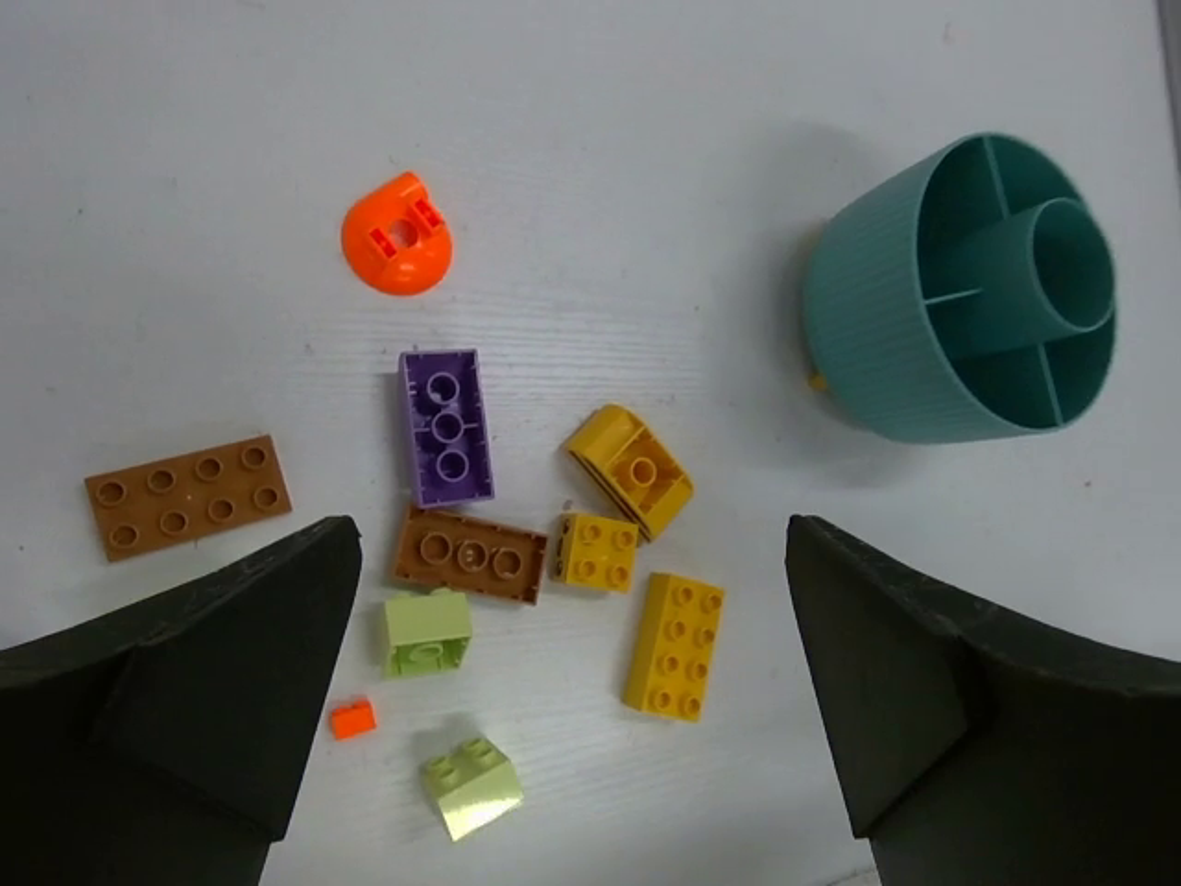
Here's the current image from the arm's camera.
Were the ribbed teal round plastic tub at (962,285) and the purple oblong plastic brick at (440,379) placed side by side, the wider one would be the ribbed teal round plastic tub.
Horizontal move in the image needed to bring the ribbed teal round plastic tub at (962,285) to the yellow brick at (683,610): left.
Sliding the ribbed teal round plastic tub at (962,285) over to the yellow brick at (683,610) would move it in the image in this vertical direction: down.
